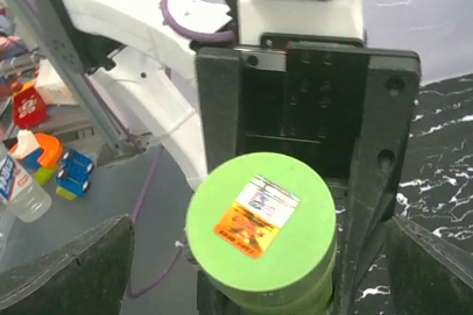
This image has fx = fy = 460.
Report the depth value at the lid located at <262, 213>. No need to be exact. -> Approx. 15 centimetres.
